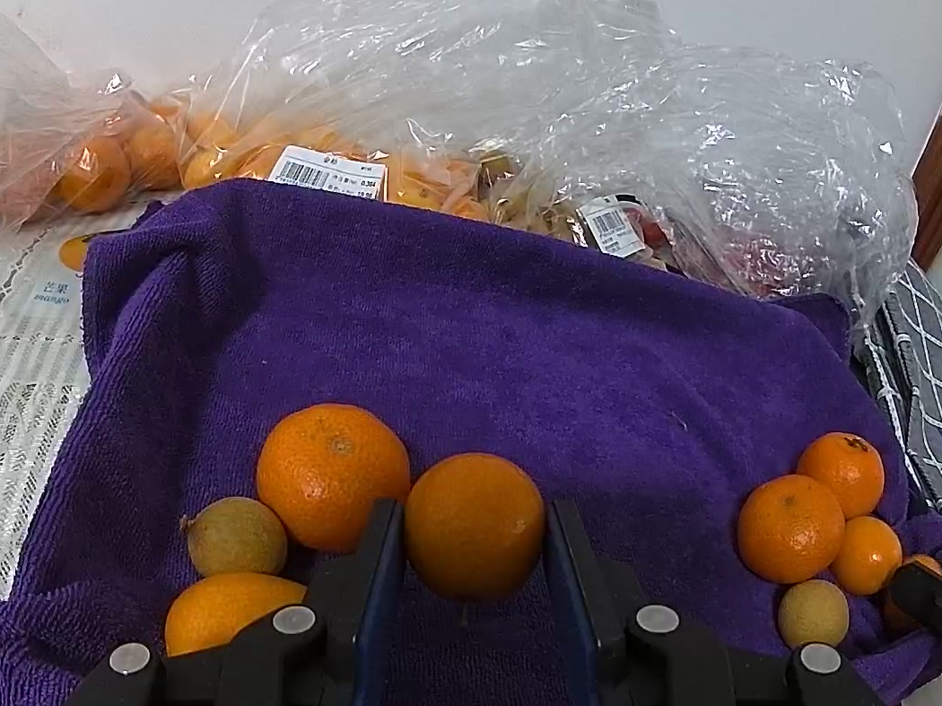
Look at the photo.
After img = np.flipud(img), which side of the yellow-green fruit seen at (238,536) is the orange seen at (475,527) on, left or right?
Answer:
right
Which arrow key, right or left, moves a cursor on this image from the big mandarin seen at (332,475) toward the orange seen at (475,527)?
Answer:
right
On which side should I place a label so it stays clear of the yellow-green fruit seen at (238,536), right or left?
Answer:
right
